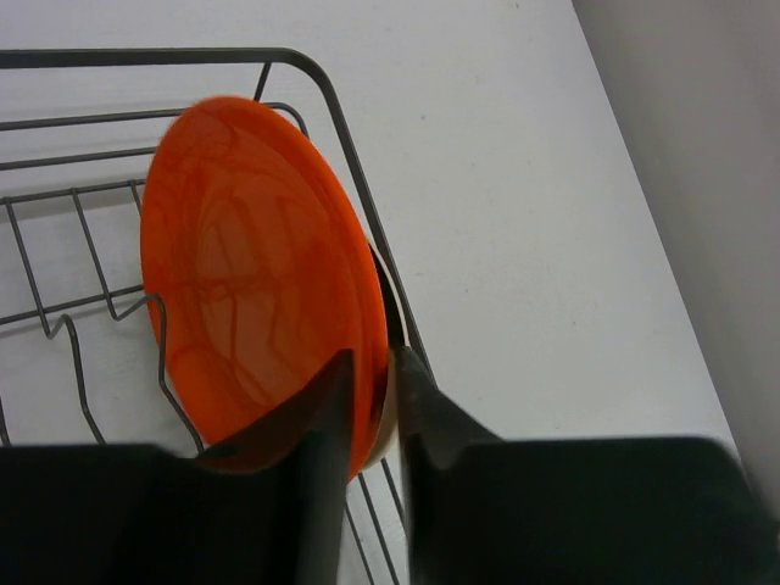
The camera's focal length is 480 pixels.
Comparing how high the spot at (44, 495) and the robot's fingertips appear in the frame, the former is lower.
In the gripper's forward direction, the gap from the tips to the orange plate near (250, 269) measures 4.5 cm.
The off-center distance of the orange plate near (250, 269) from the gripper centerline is 4.9 cm left.
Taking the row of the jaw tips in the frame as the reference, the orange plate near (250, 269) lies above it.
